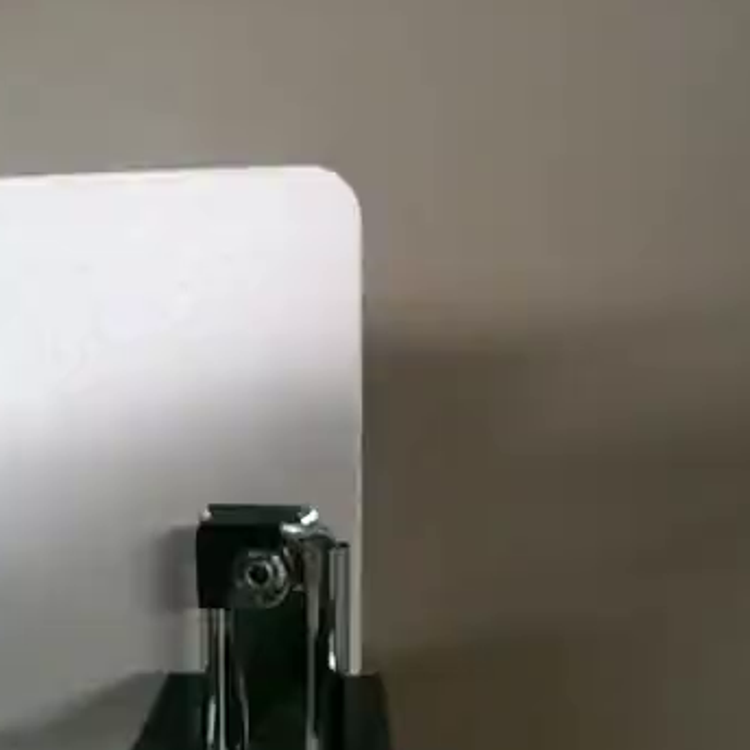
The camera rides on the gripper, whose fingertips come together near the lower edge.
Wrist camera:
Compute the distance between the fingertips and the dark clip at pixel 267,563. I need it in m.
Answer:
~0.030 meters
